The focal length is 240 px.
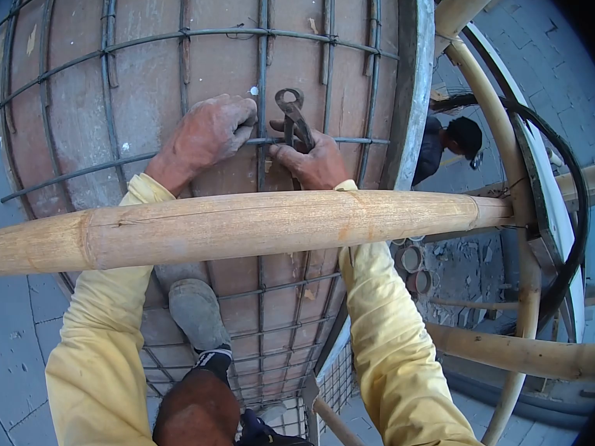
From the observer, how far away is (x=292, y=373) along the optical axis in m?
0.879

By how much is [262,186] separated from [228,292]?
25.3cm

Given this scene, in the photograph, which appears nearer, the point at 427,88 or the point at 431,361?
the point at 431,361

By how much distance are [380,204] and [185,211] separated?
16.1 centimetres

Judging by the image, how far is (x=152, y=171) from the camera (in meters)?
0.227

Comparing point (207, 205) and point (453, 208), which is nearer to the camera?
point (207, 205)

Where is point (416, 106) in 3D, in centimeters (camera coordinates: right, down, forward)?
(20.6, -19.7, 33.3)

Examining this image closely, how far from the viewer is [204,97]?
0.284 metres

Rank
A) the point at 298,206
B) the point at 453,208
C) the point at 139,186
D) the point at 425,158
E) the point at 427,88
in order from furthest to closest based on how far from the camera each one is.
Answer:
the point at 425,158
the point at 427,88
the point at 453,208
the point at 139,186
the point at 298,206

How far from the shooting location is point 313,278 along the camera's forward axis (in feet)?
1.770

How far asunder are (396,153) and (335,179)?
198 millimetres

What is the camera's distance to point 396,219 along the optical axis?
0.211m

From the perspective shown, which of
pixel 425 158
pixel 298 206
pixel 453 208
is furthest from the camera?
pixel 425 158

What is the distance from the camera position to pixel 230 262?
1.520 ft

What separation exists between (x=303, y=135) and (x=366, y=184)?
22.1cm

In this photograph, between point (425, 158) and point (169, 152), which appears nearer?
point (169, 152)

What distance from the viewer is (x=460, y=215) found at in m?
0.253

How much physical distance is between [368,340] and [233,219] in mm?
236

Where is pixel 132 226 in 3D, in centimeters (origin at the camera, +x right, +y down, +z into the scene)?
(-11.0, 0.1, 13.2)

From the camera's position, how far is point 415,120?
348mm

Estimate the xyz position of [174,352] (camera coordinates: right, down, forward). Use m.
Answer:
(-0.345, 0.372, 0.541)

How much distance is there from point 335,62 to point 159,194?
0.324 meters

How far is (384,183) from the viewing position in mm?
450
